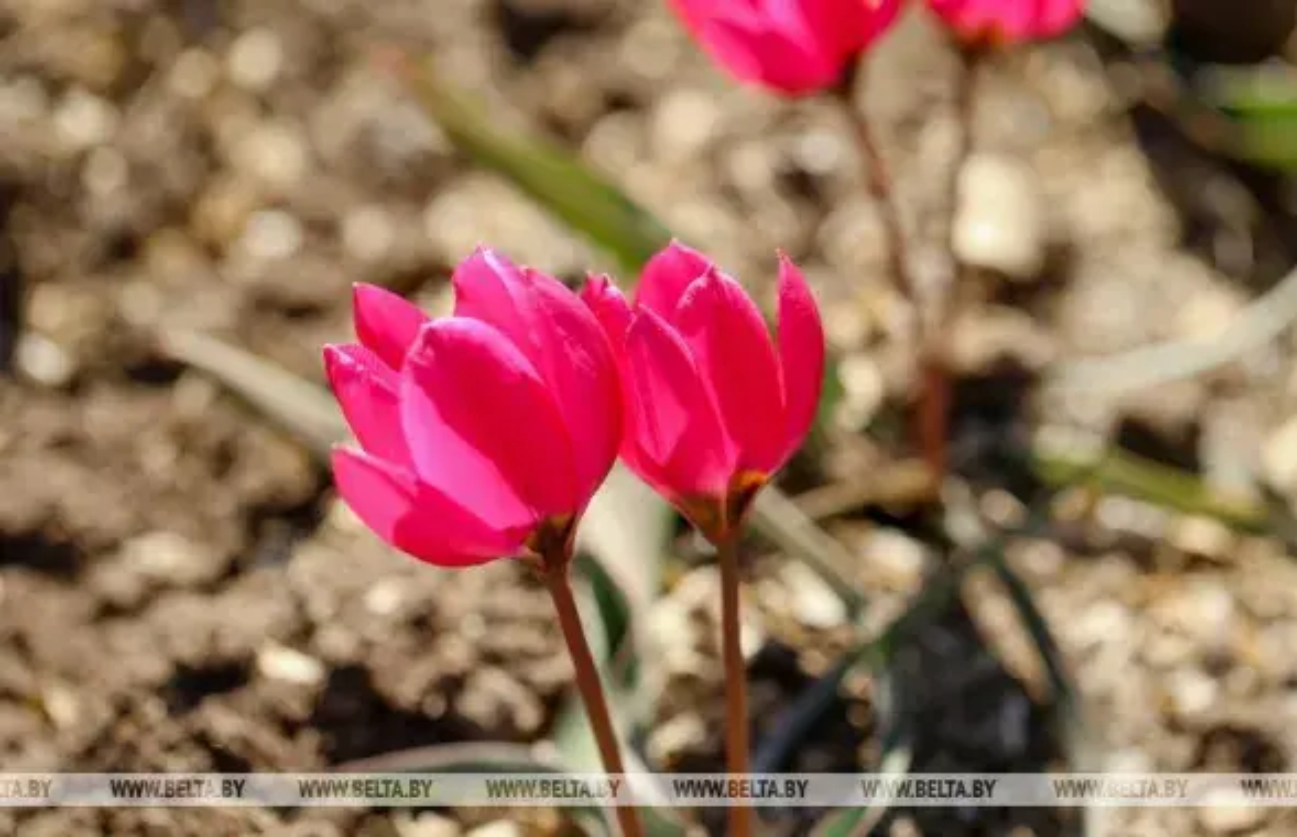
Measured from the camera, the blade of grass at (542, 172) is 46.2 centimetres away.
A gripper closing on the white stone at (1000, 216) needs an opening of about 1.6 centimetres.
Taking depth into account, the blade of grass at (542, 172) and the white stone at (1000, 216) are 8.4 centimetres apart.
